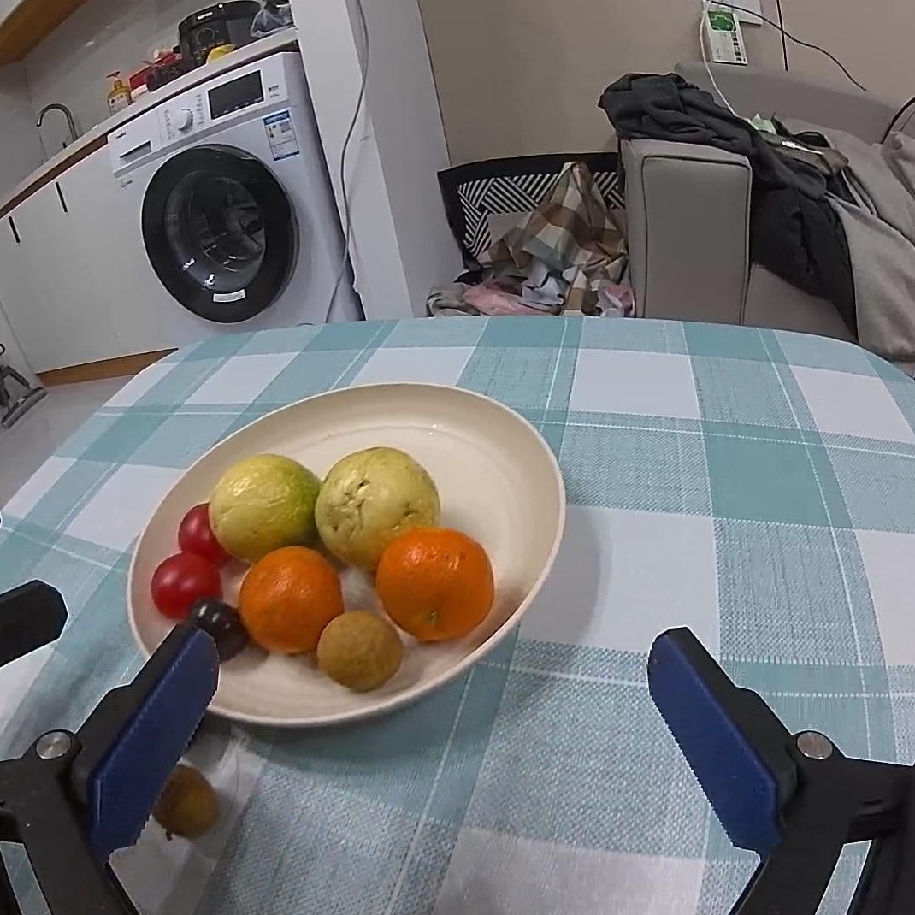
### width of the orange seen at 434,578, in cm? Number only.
3.9

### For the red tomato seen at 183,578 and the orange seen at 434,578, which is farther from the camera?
red tomato

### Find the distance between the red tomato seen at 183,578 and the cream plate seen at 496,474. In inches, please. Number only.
5.8

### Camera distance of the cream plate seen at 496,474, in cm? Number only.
24.5

